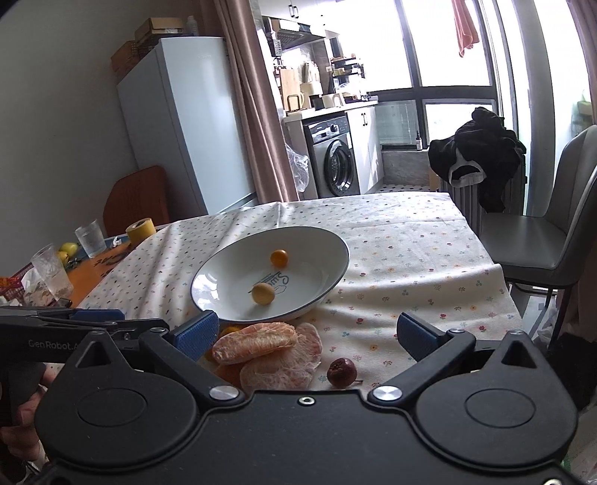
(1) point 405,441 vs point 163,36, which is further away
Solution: point 163,36
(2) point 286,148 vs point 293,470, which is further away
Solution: point 286,148
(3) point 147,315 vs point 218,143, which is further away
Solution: point 218,143
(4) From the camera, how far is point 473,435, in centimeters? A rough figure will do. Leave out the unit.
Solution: 4
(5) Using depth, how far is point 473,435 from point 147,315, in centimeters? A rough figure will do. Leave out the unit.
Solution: 41
